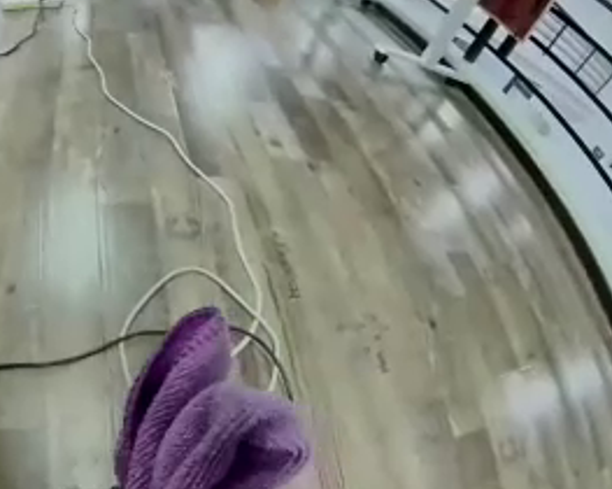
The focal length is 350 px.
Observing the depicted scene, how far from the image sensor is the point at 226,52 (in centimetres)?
111.8

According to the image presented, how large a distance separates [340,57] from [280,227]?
3.407ft

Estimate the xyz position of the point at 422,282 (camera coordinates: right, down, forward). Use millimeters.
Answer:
(259, 78, 815)

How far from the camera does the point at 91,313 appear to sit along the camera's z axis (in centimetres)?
45.0

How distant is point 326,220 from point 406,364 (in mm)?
333

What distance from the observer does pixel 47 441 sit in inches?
12.50

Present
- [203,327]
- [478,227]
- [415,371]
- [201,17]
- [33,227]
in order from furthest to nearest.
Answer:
[201,17] > [478,227] > [415,371] > [33,227] > [203,327]

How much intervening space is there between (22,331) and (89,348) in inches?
4.30

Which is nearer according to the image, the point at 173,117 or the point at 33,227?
the point at 33,227

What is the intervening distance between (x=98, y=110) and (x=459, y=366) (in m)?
0.973

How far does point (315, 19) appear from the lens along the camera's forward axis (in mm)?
1661

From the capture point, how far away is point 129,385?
41.3 cm

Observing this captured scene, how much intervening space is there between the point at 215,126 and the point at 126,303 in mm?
519

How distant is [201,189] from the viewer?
694 mm

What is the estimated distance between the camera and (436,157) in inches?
48.07

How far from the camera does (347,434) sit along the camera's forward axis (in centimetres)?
52.8

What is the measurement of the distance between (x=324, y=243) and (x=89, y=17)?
1128 millimetres

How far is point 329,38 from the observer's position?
1.544 meters

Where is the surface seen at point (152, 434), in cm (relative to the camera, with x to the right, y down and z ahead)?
(-4.2, 5.5, 8.5)

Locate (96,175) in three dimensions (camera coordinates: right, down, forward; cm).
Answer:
(-39.2, -15.2, 60.8)

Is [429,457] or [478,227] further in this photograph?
[478,227]

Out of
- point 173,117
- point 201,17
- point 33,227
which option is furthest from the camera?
point 201,17
